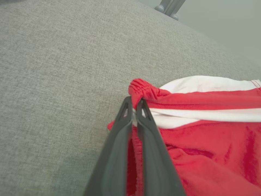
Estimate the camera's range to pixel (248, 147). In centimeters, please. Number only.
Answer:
16.9
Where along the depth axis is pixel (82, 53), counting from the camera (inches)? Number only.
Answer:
5.8
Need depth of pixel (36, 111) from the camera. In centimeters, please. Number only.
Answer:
11.3
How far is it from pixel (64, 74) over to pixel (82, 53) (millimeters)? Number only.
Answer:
33
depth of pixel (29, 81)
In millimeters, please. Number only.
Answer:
119
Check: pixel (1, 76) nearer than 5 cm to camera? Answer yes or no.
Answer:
No.
